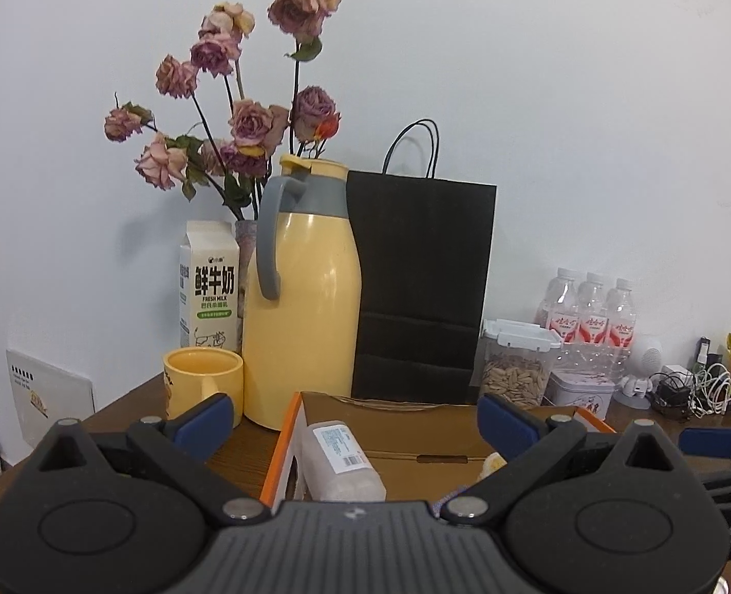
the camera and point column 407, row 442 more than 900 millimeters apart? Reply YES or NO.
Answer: NO.
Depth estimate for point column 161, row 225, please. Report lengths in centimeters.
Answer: Approximately 67.4 centimeters.
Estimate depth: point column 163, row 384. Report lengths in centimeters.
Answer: Approximately 48.4 centimeters.
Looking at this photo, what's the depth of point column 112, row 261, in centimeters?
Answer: Approximately 69.5 centimeters.
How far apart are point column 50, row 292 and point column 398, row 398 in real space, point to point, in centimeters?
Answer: Approximately 87.3 centimeters.
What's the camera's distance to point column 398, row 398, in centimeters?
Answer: Approximately 55.2 centimeters.
